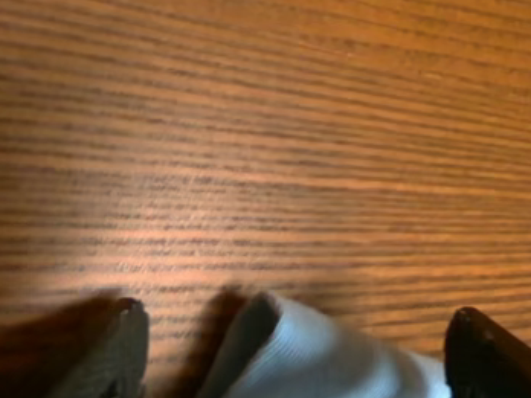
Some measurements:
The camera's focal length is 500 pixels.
In its own frame, the gripper should go toward the grey cloth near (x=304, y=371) by 0.002 m right and 0.018 m down.
